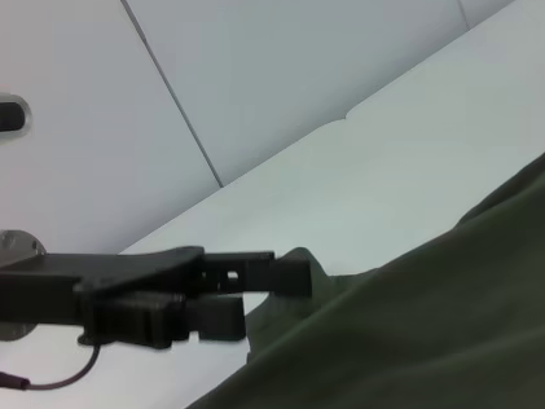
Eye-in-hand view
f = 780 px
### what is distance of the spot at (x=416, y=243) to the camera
Roughly 0.568 metres.

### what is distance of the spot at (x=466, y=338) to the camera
Roughly 0.432 metres.

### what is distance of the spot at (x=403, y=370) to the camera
Roughly 0.432 metres.

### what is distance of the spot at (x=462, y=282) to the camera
Roughly 0.470 metres.

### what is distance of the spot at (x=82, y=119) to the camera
Roughly 0.820 metres.

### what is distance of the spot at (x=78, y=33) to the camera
Roughly 0.798 metres.

